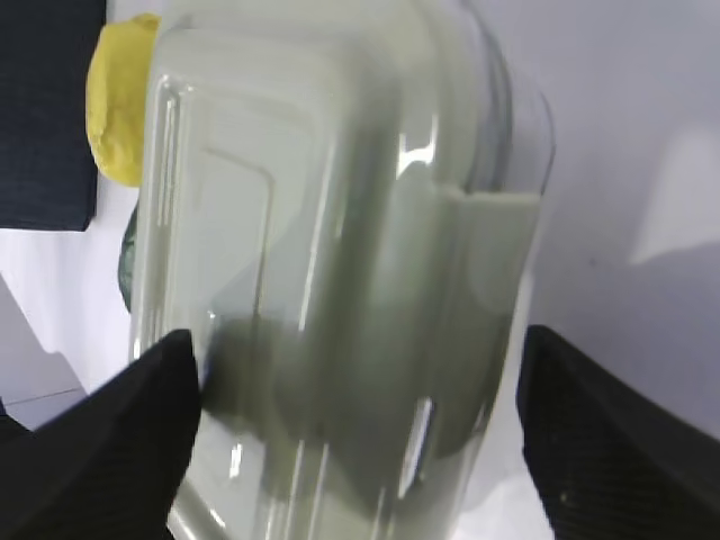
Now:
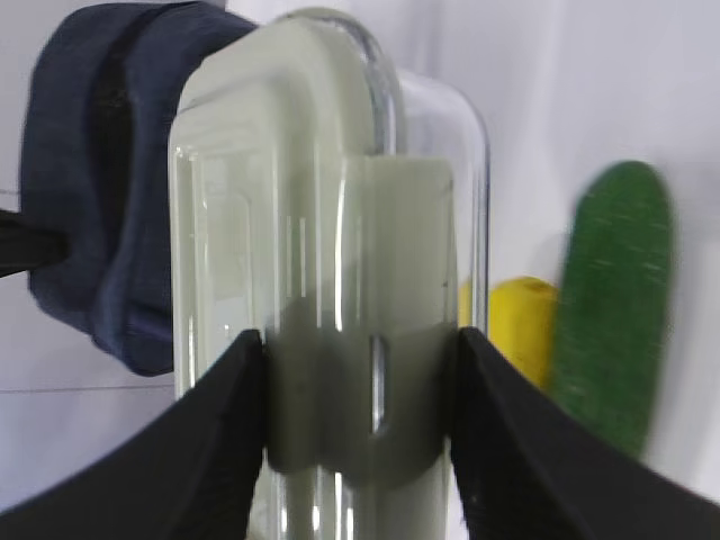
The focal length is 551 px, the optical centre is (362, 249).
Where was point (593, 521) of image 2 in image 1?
on the gripper
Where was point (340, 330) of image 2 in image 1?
moved
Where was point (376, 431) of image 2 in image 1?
moved
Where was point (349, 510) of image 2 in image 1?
out of view
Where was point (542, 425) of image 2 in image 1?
on the gripper
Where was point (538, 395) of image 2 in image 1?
on the gripper
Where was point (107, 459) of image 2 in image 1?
on the gripper
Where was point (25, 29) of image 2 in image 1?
out of view
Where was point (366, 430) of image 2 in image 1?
moved
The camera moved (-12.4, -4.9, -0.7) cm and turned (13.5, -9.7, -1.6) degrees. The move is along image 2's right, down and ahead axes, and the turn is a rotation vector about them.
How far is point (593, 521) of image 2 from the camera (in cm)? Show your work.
Match in image 1: it moves with the camera, so can't triangulate
Estimated depth ≈ 5.8 cm
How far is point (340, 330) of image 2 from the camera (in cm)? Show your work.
Match in image 1: it moved, so can't triangulate
Estimated depth ≈ 9.3 cm
